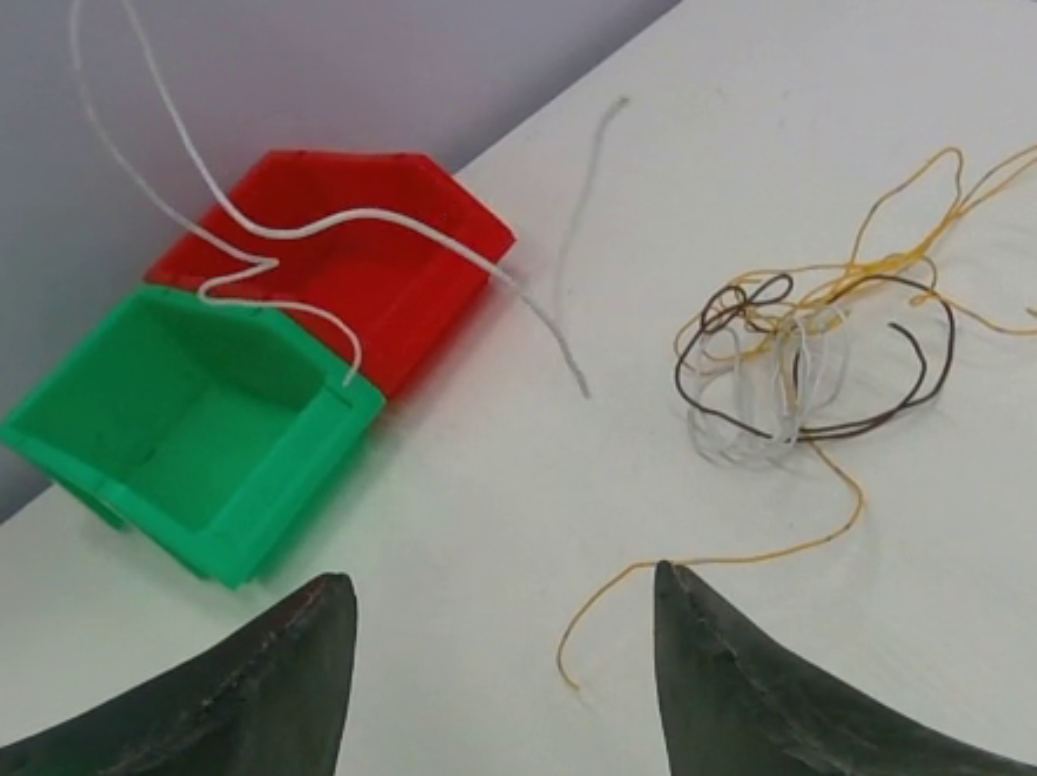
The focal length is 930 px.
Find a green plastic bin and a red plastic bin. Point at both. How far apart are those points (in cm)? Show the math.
Green plastic bin: at (198, 418), depth ≈ 56.7 cm
Red plastic bin: at (376, 275), depth ≈ 58.0 cm
Gap across the image ≈ 14.0 cm
Depth gap = 58.0 − 56.7 = 1.3 cm
Distance = √(gap across the image² + depth gap²) = √(14.0² + 1.3²) = 14.1 cm
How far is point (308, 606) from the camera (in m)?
0.124
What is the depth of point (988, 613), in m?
0.306
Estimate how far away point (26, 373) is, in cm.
57.6
